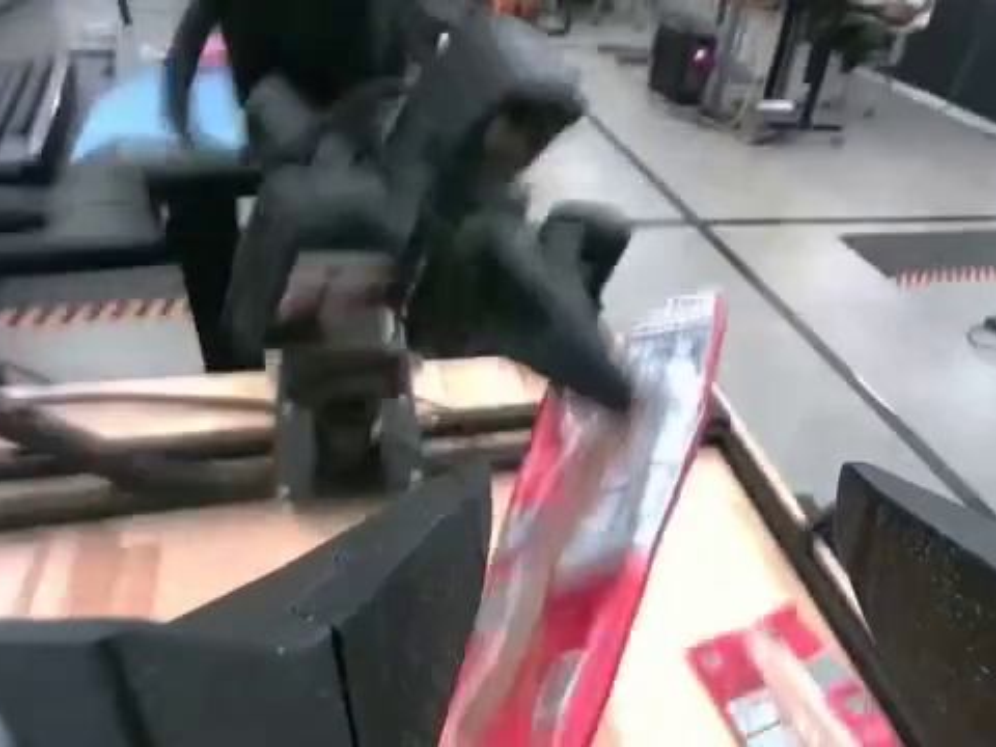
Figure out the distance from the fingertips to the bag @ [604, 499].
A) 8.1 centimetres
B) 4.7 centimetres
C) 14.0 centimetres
A

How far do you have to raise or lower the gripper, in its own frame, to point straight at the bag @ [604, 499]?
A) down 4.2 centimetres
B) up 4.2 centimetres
A

